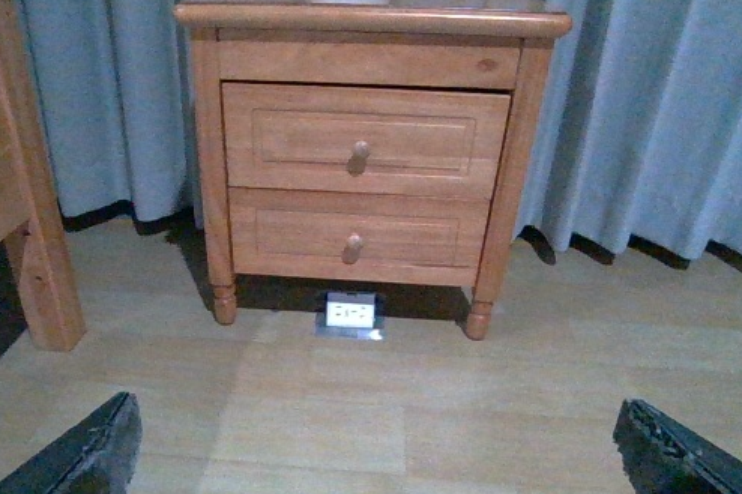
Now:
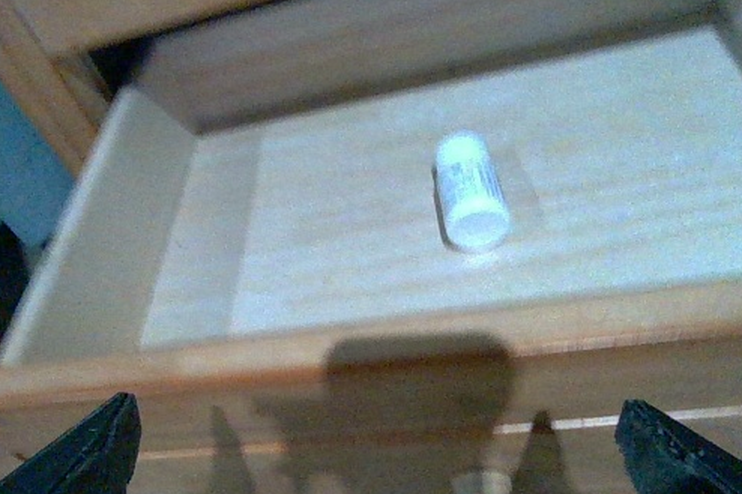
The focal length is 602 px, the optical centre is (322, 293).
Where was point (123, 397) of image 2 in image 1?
on the gripper
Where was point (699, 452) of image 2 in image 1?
on the gripper
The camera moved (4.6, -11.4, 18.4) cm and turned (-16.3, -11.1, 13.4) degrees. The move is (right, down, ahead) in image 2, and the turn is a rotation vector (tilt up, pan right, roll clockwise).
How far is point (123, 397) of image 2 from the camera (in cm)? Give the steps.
In image 1: it moves with the camera, so can't triangulate
Depth by eye ≈ 9.6 cm
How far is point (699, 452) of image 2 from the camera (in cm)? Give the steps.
In image 1: it moves with the camera, so can't triangulate
Depth by eye ≈ 8.4 cm
